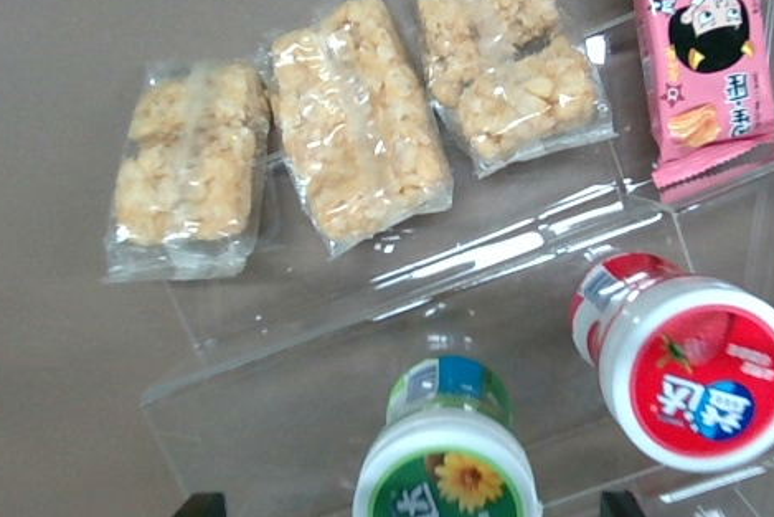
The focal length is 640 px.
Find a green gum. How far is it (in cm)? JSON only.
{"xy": [444, 507], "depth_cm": 18.5}
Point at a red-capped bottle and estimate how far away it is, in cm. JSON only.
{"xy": [697, 372], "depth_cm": 17.8}
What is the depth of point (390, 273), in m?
0.343
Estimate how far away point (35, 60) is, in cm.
32.9
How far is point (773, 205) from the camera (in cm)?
33.8
